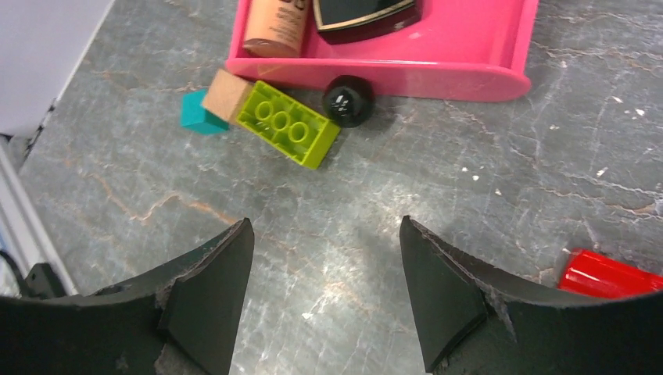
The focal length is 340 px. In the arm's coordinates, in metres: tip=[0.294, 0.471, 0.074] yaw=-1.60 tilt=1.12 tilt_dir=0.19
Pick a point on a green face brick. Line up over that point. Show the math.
Green face brick: pixel (300, 132)
Where the gripper would land: (368, 233)
Offset right in the picture ≈ -0.039 m
Offset up in the picture ≈ 0.064 m
Picture right, in the arm's axes = (cos(yaw), sin(yaw)) = (cos(-1.60), sin(-1.60)) = (-0.029, -1.000)
Picture up, in the arm's axes = (-sin(yaw), cos(yaw)) = (1.000, -0.029)
Move = offset right × picture right + offset up × picture up = -0.039 × (-0.029, -1.000) + 0.064 × (1.000, -0.029) = (0.065, 0.037) m
New position = tip + move = (0.294, 0.471) + (0.065, 0.037) = (0.359, 0.508) m
Distance to move = √(0.065² + 0.037²) = 0.075 m
Lined up before moving (within 0.02 m)? 0.075 ≥ 0.02, so no
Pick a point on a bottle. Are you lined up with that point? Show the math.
Bottle: pixel (268, 41)
Where the gripper would land: (368, 233)
Offset right in the picture ≈ -0.048 m
Offset up in the picture ≈ 0.116 m
Picture right, in the arm's axes = (cos(yaw), sin(yaw)) = (cos(-1.60), sin(-1.60)) = (-0.029, -1.000)
Picture up, in the arm's axes = (-sin(yaw), cos(yaw)) = (1.000, -0.029)
Move = offset right × picture right + offset up × picture up = -0.048 × (-0.029, -1.000) + 0.116 × (1.000, -0.029) = (0.117, 0.045) m
New position = tip + move = (0.294, 0.471) + (0.117, 0.045) = (0.411, 0.516) m
Distance to move = √(0.117² + 0.045²) = 0.125 m
Lined up (within 0.02 m)? 0.125 ≥ 0.02, so no
